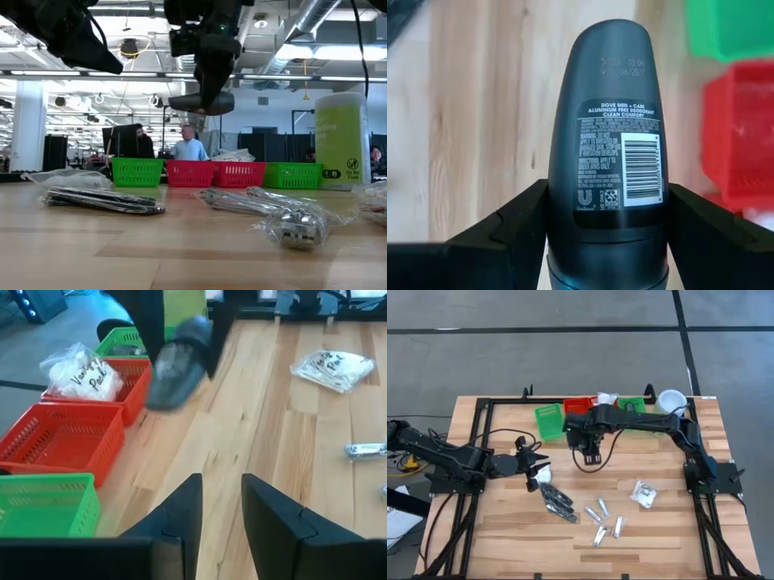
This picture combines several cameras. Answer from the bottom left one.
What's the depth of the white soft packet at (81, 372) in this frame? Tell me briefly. Approximately 16.2 inches.
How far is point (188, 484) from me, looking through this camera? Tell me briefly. 3.6 inches, roughly.
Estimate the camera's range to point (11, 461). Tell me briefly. That's 14.1 inches.
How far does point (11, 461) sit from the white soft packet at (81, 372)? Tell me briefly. Straight line: 6.3 inches.
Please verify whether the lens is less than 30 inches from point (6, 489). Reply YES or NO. YES
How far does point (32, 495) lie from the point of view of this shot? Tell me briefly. Estimated at 12.6 inches.
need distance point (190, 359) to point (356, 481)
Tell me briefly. Just about 9.3 inches.
